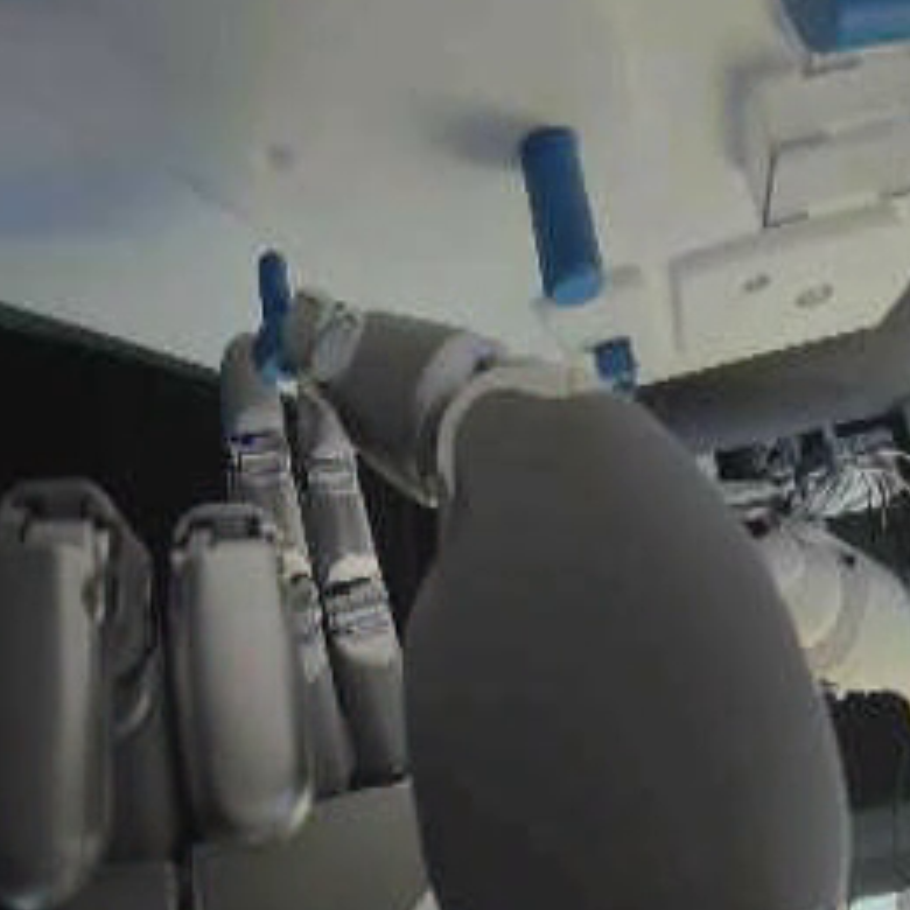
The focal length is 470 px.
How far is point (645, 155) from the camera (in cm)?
13.1
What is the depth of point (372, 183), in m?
0.136
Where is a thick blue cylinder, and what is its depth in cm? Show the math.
Pixel: (568, 260)
Endpoints: (547, 132), (577, 304)
Apparent size = √((577 - 547)² + (304 - 132)²) = 175 px
Actual size ≈ 4.2 cm
Distance from the camera = focal length × actual size / apparent size = 470 × 4.2 / 175 = 11.3 cm
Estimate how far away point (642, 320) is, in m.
0.235
